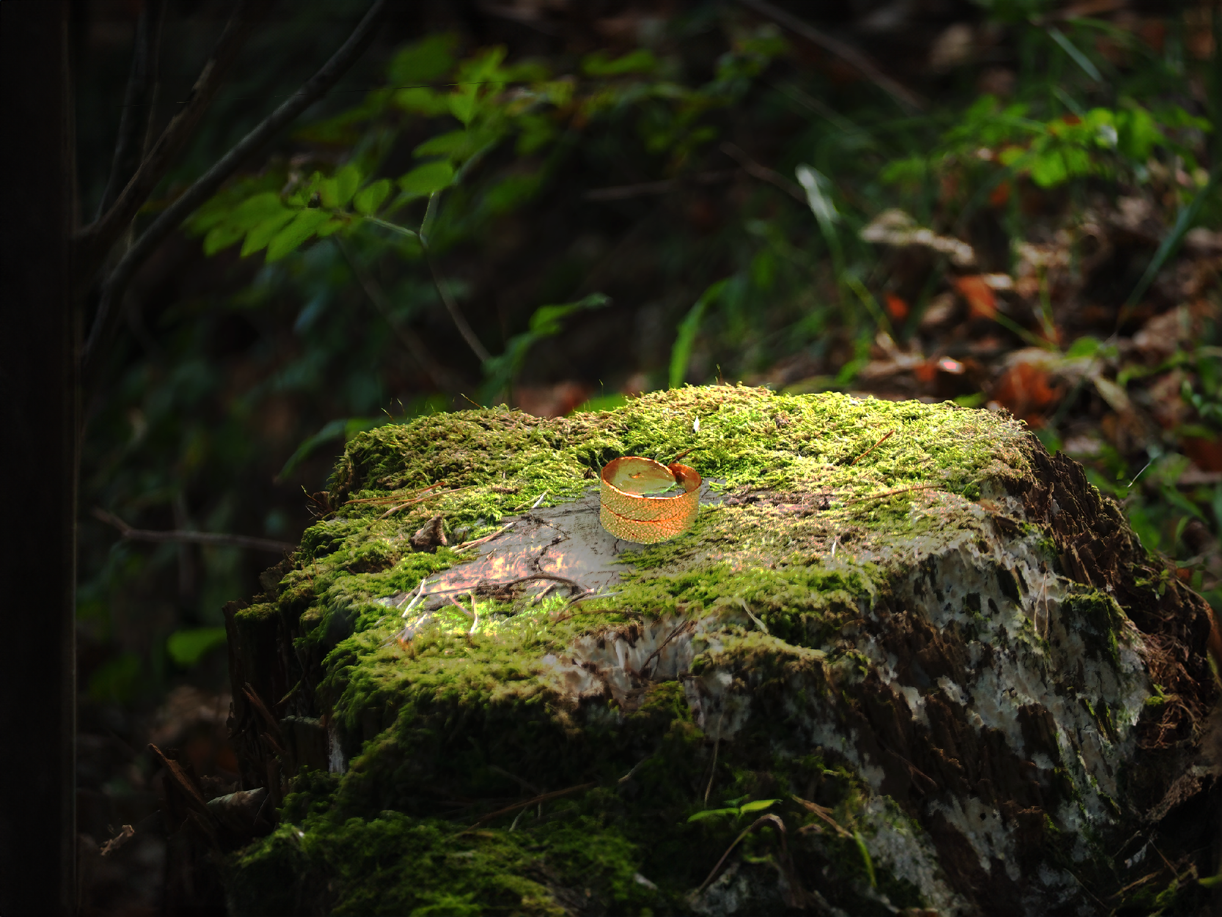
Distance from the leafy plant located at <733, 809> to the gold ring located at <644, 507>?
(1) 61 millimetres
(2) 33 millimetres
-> 1
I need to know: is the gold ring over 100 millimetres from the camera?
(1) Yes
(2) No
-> 1
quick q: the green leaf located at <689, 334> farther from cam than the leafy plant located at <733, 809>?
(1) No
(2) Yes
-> 2
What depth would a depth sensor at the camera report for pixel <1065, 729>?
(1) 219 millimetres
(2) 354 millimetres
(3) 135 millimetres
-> 1
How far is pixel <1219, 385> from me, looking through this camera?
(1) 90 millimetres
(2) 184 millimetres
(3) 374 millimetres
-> 3
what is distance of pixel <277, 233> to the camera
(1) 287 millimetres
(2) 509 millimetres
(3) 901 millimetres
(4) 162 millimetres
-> 1
